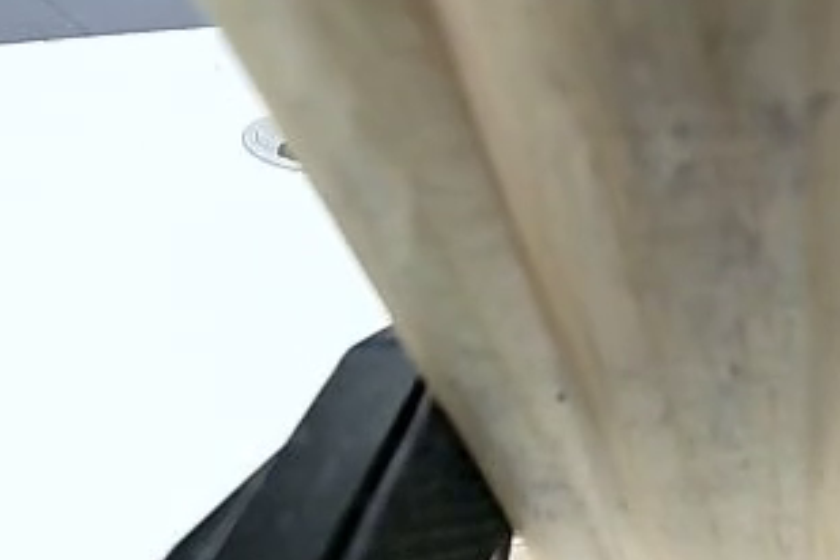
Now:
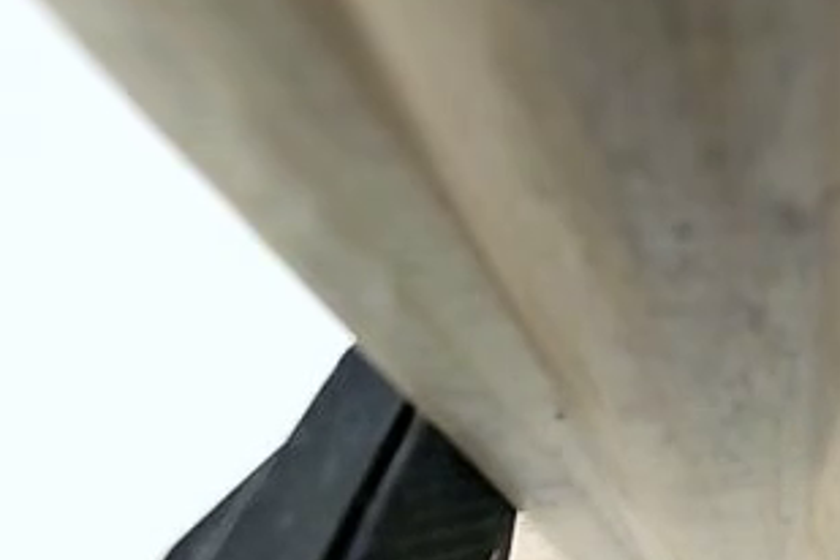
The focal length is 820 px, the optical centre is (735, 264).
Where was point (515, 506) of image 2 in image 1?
on the gripper
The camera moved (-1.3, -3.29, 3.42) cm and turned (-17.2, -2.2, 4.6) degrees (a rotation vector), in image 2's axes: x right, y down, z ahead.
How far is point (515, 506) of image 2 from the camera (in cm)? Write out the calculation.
In image 1: it moves with the camera, so can't triangulate
Estimated depth ~ 7.5 cm
